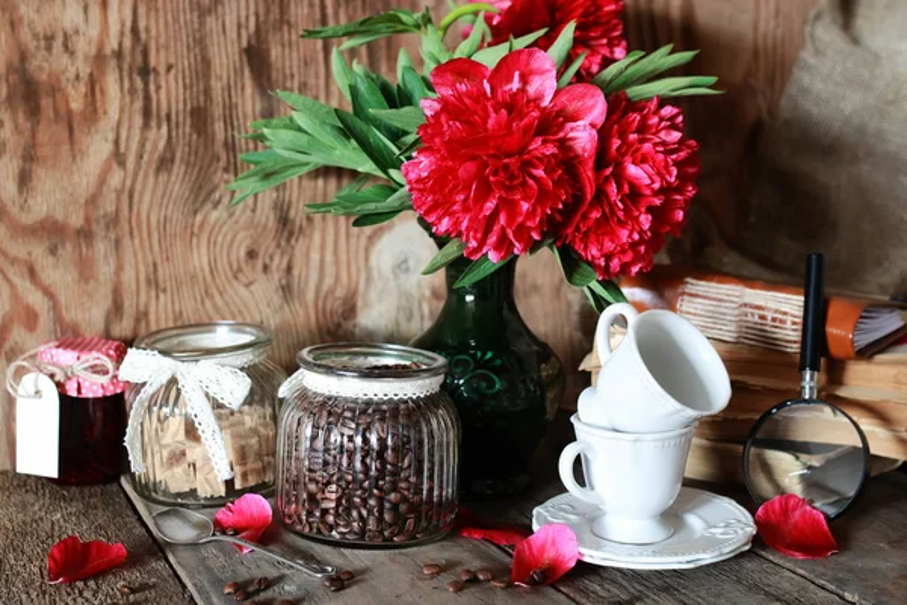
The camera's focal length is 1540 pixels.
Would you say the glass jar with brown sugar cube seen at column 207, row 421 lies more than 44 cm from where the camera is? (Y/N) Y
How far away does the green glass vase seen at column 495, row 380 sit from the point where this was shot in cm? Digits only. 103.4
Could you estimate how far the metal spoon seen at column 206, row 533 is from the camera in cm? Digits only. 96.0
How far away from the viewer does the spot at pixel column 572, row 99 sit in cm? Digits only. 95.4
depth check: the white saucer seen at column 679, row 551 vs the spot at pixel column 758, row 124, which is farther spot at pixel column 758, row 124
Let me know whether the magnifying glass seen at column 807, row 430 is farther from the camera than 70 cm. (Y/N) Y
